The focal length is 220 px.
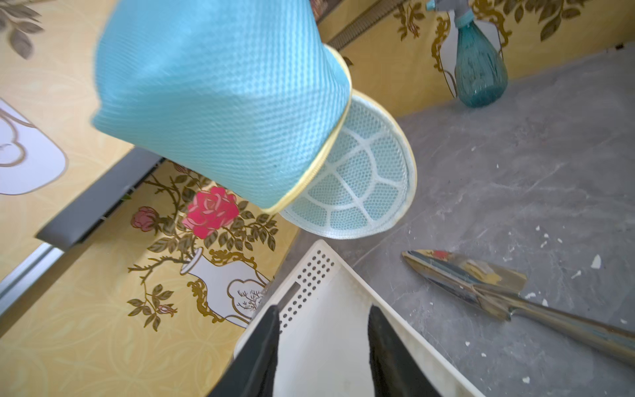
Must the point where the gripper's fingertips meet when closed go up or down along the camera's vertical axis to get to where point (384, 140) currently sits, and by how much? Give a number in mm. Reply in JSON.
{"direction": "up", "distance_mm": 87}

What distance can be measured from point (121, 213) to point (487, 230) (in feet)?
2.165

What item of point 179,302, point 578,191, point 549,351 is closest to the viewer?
point 549,351

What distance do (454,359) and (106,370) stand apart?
591 millimetres

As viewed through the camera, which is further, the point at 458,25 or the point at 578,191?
the point at 458,25

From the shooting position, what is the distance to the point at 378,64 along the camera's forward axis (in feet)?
2.242

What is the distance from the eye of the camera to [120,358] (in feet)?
1.390

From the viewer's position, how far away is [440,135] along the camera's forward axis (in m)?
0.536

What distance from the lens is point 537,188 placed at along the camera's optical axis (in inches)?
13.05

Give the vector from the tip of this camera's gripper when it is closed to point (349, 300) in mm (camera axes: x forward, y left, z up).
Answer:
(323, -58, -140)

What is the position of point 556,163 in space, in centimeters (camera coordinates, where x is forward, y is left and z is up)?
(33.6, -36.1, 4.1)

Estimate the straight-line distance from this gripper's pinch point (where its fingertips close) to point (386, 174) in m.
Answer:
0.123

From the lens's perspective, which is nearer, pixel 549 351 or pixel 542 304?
pixel 549 351

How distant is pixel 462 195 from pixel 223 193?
1.754ft

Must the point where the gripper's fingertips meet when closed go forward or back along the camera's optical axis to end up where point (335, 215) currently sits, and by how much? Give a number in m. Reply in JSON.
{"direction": "forward", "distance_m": 0.126}

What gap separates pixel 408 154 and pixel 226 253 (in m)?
0.532

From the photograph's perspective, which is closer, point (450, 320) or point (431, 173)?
point (450, 320)

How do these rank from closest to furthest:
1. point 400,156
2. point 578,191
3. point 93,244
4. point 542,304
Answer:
point 400,156 → point 542,304 → point 578,191 → point 93,244

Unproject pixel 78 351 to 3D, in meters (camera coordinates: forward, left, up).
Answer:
(0.390, 0.424, -0.262)

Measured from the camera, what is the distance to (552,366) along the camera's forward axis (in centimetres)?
22.7

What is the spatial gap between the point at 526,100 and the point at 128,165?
0.716 metres

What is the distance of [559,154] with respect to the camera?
1.120 feet

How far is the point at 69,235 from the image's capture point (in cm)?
28.6

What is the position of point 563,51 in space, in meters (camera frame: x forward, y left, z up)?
(0.474, -0.526, 0.284)

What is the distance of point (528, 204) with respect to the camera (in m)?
0.327

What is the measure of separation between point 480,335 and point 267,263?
0.502 m

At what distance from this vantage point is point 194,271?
1.690 ft
